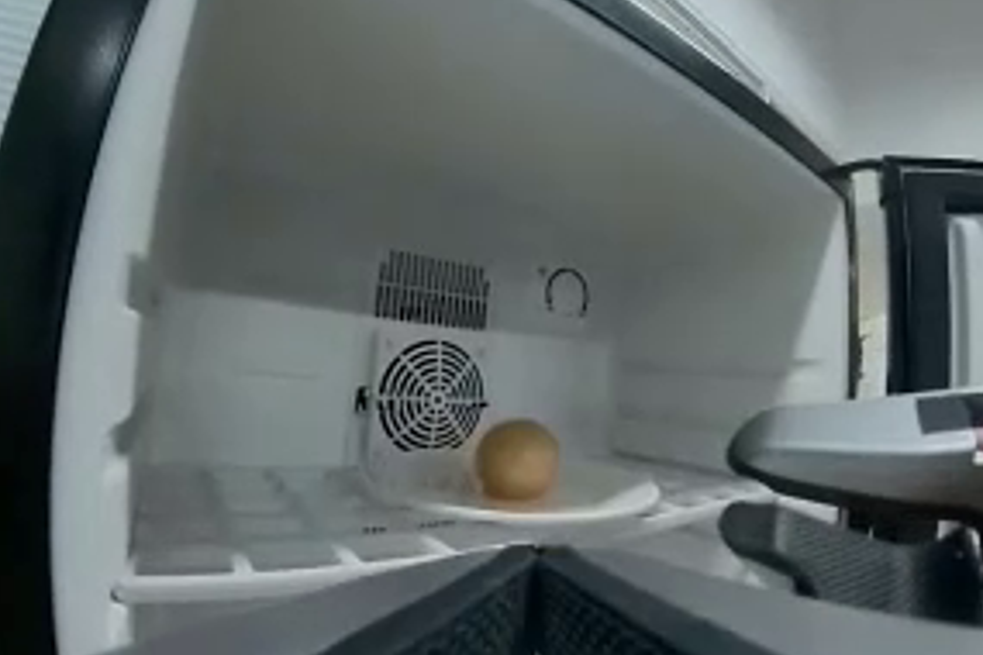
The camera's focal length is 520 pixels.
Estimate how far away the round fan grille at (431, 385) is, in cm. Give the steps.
True span: about 7.6 cm
Opposite edges: (431, 339), (431, 449)
Span in pixels = 449 - 339 = 110 px
Depth = focal length * true span / span in pixels = 520 * 7.6 / 110 = 35.9 cm
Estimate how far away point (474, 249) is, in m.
0.38
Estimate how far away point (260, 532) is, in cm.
17.0
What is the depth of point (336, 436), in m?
0.32
